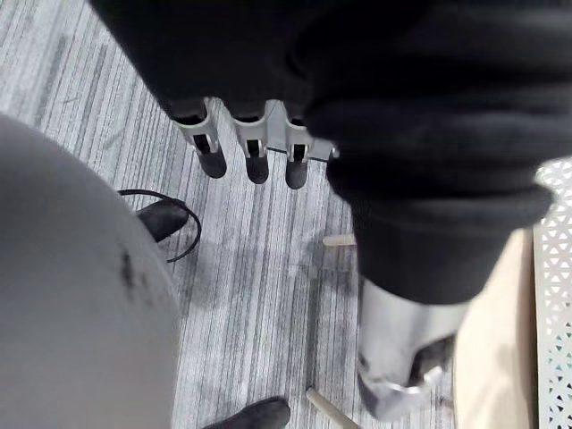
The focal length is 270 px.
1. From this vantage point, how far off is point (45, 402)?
Roughly 107 millimetres from the viewpoint.
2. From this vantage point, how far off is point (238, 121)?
Roughly 115 millimetres from the viewpoint.
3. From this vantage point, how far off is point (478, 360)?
Roughly 261 millimetres from the viewpoint.
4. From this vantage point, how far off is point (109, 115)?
Roughly 552 millimetres from the viewpoint.
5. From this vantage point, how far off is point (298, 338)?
Roughly 626 millimetres from the viewpoint.
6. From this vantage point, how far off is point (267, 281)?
Roughly 620 millimetres from the viewpoint.
